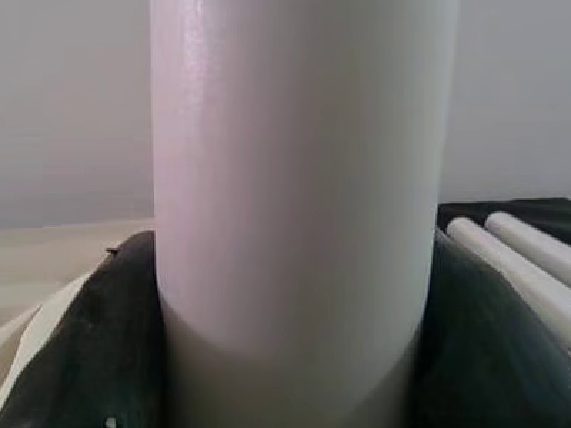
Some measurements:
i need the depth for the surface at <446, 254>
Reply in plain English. From where the picture was taken, the surface at <446, 254> is about 75 millimeters away.
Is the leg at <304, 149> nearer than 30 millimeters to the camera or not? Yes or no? No.
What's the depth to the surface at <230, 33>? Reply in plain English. The z-distance from the camera to the surface at <230, 33> is 58 millimeters.
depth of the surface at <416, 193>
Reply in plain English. From the viewpoint of this photo, the surface at <416, 193> is 65 millimeters away.
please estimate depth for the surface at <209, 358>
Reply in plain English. From the viewpoint of this photo, the surface at <209, 358> is 66 millimeters away.
